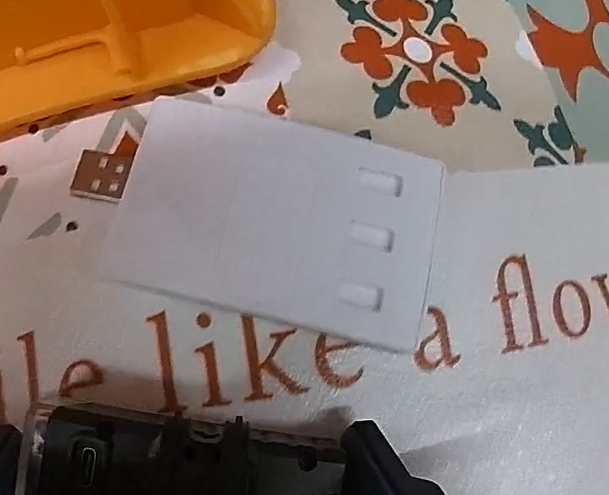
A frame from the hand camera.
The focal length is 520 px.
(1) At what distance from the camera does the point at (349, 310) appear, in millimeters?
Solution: 117 millimeters
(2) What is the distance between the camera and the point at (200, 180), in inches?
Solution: 4.7 inches
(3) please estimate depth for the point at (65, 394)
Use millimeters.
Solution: 119 millimeters
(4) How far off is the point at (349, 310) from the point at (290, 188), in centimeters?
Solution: 3.1 centimeters
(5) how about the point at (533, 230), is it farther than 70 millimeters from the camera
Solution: yes
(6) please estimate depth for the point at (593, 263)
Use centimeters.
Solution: 14.5 centimeters
